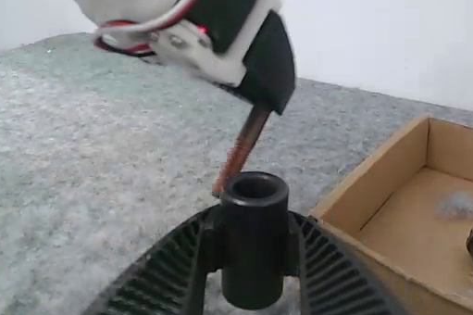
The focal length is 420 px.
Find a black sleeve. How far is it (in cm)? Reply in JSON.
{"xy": [254, 258], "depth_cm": 10.9}
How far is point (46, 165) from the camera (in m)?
0.30
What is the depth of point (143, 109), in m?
0.40
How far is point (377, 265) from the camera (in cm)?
16.8
